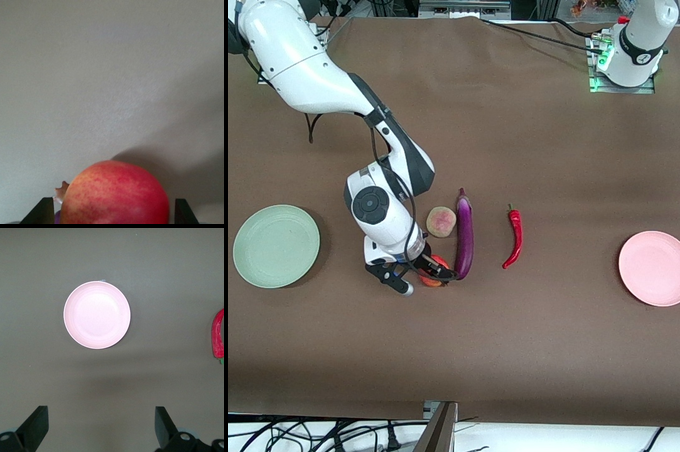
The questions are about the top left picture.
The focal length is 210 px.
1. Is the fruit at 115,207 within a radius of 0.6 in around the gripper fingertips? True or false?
false
